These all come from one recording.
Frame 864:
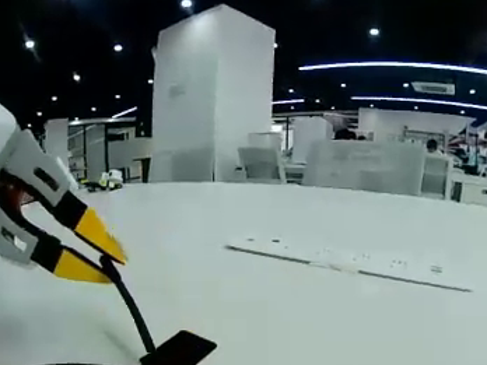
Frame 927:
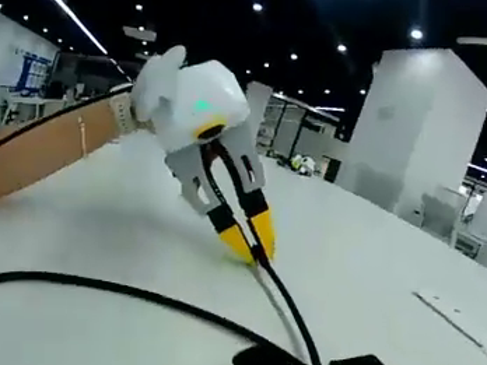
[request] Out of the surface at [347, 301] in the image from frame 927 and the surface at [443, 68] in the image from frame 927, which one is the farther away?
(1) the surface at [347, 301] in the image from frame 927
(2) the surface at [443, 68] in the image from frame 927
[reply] (2) the surface at [443, 68] in the image from frame 927
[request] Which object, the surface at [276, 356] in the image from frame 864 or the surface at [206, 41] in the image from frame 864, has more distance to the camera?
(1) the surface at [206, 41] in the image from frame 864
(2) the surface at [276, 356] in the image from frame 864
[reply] (1) the surface at [206, 41] in the image from frame 864
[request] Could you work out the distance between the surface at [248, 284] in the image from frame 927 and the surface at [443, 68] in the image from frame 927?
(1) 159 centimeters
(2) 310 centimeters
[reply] (2) 310 centimeters
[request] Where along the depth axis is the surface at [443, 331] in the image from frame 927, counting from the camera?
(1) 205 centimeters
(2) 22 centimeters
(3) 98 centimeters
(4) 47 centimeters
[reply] (2) 22 centimeters
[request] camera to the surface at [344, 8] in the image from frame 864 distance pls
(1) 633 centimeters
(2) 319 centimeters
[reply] (2) 319 centimeters
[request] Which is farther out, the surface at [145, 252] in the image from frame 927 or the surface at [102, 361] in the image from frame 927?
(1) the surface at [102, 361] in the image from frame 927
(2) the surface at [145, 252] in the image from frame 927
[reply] (2) the surface at [145, 252] in the image from frame 927
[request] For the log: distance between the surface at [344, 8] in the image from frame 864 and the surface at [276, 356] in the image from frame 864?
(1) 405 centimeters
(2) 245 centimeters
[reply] (1) 405 centimeters
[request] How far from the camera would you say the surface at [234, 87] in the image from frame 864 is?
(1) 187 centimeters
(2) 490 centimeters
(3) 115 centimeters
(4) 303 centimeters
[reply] (4) 303 centimeters
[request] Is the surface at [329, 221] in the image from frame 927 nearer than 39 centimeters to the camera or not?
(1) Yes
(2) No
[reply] (2) No
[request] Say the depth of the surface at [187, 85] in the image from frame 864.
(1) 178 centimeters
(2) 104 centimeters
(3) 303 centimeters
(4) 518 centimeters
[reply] (3) 303 centimeters
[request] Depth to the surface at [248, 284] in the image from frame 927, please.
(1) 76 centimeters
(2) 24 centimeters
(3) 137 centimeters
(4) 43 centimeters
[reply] (2) 24 centimeters
